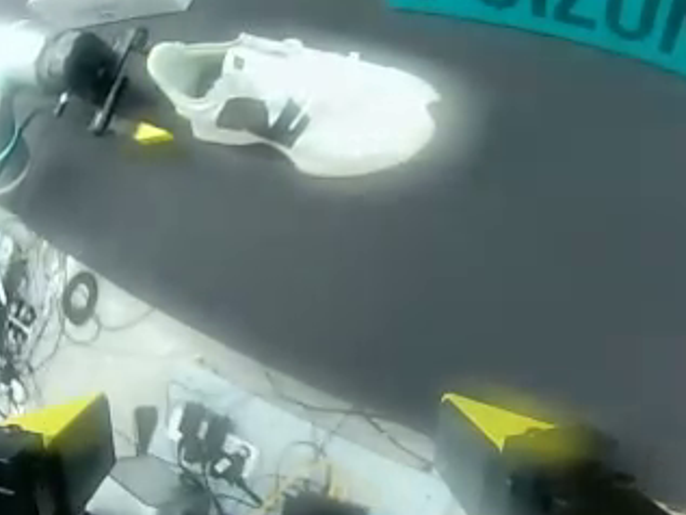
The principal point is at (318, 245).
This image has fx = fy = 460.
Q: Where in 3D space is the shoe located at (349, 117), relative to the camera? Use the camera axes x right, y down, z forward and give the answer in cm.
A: (5.8, -9.8, 36.5)
